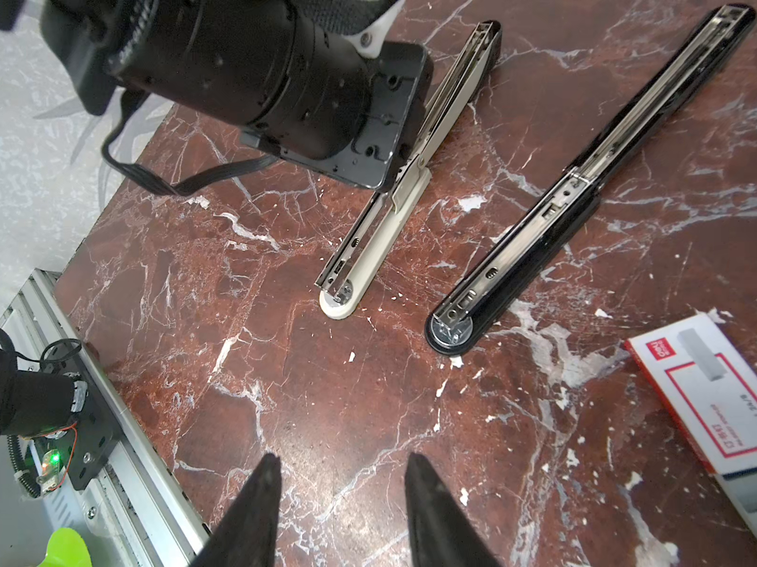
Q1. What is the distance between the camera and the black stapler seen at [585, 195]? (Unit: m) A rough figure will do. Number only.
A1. 0.21

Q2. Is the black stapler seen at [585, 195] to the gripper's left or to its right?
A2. right

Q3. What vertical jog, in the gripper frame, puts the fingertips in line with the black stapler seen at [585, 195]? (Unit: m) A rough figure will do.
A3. 0.04 up

